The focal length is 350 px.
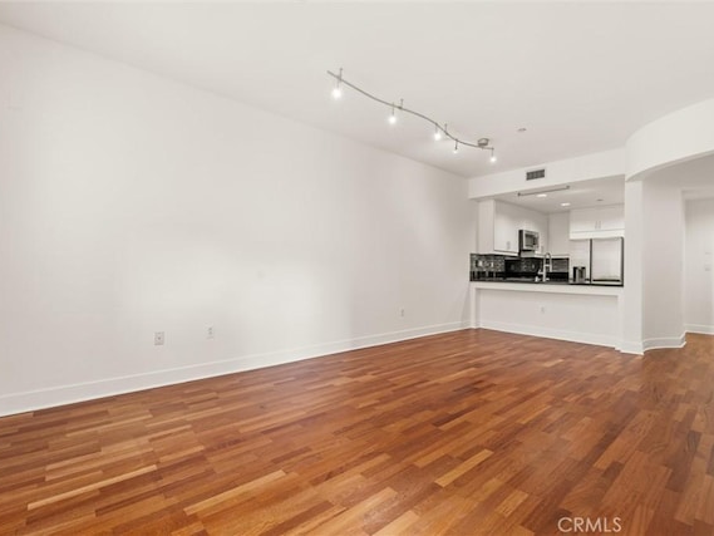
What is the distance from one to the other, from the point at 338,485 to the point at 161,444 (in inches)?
47.1

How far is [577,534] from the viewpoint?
1.46m

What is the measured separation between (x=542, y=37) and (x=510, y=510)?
3034 mm

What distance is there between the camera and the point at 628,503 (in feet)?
5.42

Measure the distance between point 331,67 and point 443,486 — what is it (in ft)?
10.3

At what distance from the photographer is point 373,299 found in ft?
16.4

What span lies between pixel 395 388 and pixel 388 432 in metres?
0.88

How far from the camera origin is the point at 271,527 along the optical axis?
151 centimetres

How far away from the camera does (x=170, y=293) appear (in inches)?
130

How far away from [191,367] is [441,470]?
99.9 inches

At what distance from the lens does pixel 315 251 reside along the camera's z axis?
14.3 feet

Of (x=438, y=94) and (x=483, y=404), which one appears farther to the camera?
(x=438, y=94)

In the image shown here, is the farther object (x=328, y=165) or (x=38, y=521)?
(x=328, y=165)

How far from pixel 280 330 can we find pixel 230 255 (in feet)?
3.36

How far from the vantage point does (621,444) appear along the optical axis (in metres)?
2.21

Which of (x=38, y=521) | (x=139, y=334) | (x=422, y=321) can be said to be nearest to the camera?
(x=38, y=521)

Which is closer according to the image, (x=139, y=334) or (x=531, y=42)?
(x=531, y=42)

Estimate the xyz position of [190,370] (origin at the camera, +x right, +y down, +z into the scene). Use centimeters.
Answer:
(-160, 99, 340)

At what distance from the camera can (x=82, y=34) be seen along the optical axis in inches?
107

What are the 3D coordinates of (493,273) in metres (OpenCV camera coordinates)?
(2.83, 0.10, 7.18)

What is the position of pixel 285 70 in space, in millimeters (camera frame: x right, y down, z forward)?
(-627, -1737, 3110)

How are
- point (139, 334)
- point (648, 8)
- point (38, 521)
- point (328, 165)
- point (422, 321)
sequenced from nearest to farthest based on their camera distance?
point (38, 521), point (648, 8), point (139, 334), point (328, 165), point (422, 321)

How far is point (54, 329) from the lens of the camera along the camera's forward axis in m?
2.78
